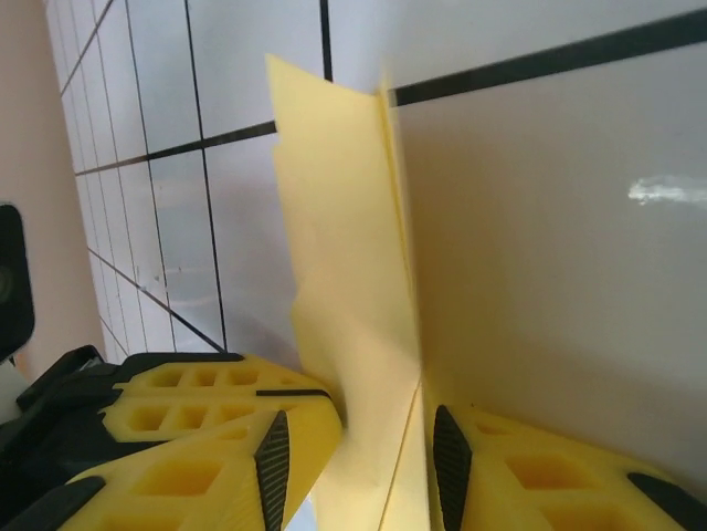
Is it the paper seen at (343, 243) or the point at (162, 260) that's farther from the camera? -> The point at (162, 260)
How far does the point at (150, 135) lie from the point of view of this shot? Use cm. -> 25.8 centimeters
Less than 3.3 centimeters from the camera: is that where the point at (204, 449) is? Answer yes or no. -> No
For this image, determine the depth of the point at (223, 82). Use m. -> 0.166 meters
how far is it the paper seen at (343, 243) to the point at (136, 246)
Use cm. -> 28.1 centimeters
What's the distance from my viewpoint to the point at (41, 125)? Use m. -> 0.589 meters
